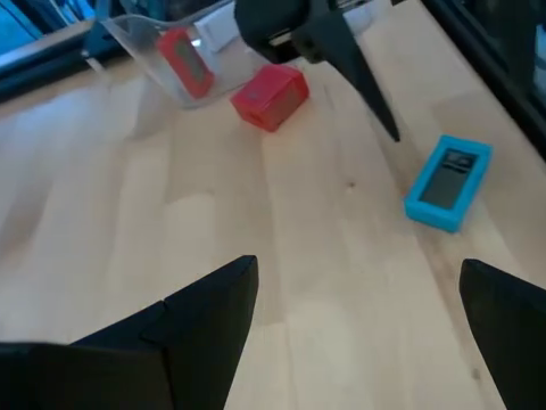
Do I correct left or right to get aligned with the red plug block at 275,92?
left

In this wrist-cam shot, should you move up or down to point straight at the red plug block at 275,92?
up

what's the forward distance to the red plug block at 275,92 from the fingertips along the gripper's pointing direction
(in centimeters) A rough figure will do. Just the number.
24

